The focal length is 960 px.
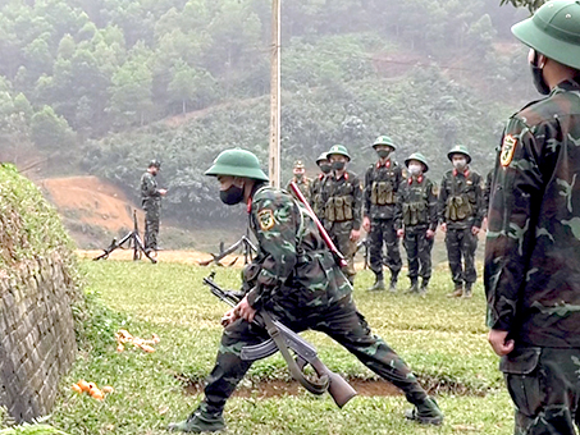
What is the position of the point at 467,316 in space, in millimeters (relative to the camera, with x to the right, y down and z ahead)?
(2225, 1242, 12077)

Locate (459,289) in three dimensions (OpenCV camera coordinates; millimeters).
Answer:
(2582, 1107, 14756)

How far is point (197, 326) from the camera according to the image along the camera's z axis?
34.7 feet

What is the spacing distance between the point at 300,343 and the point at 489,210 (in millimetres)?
2299

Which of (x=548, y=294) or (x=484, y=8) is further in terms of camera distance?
(x=484, y=8)

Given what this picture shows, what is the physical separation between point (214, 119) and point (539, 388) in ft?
203

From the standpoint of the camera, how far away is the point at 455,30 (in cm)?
7808

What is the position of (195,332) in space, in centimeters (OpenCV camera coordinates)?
(-100, 121, 1010)

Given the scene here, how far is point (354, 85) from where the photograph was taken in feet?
226

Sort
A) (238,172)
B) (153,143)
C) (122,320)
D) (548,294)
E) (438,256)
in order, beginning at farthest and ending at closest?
1. (153,143)
2. (438,256)
3. (122,320)
4. (238,172)
5. (548,294)

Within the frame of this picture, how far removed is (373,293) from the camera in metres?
15.1

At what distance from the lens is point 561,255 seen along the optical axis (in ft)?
12.1

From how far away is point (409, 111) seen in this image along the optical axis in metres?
63.8

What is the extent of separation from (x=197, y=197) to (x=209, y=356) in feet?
156

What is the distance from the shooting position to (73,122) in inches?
2625

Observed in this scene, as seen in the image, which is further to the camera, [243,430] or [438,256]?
[438,256]

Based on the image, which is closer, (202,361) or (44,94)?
(202,361)

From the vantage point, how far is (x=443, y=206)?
14.3 m

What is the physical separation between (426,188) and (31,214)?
7.87 metres

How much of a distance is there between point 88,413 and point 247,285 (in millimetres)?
1322

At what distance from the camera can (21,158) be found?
59.9 metres

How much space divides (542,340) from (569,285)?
234mm

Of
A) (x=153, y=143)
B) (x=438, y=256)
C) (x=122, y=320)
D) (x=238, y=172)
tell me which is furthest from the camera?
(x=153, y=143)
